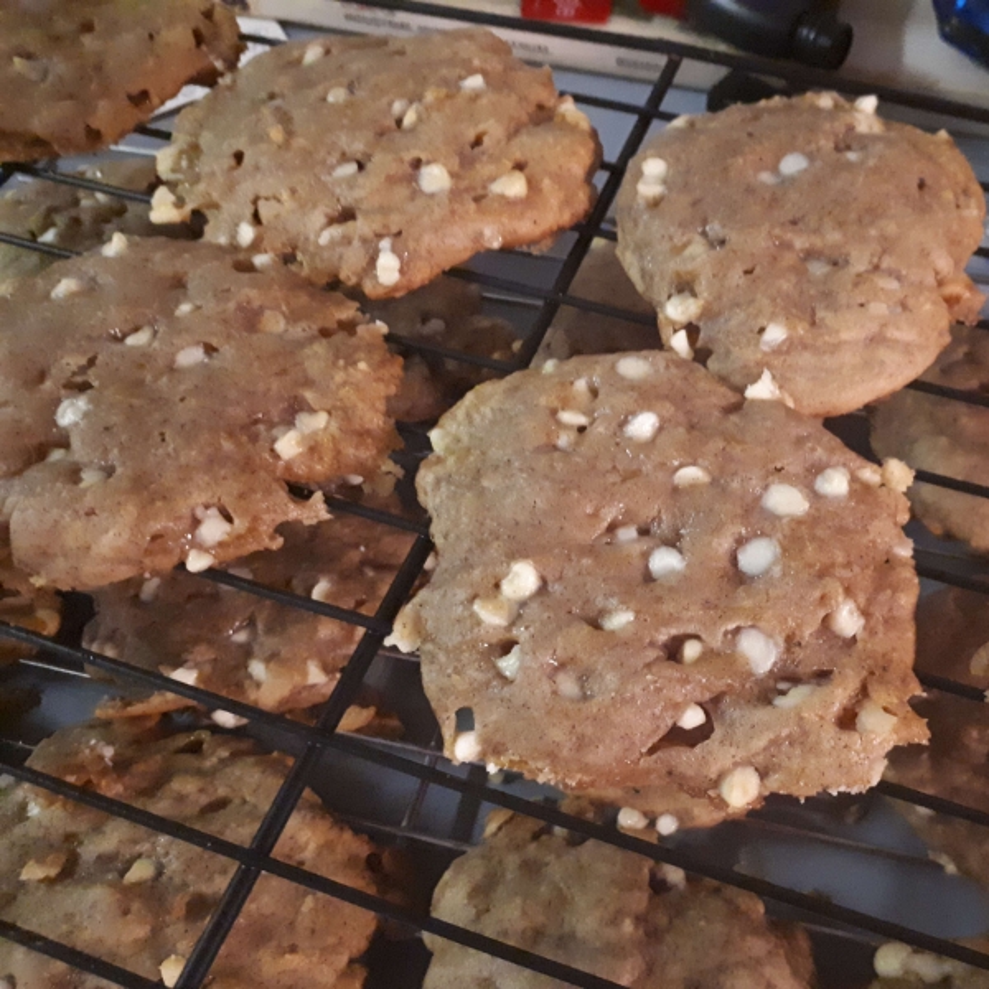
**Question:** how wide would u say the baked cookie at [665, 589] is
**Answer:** 9.0 cm

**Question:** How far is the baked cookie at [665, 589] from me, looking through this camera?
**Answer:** 22.8 cm

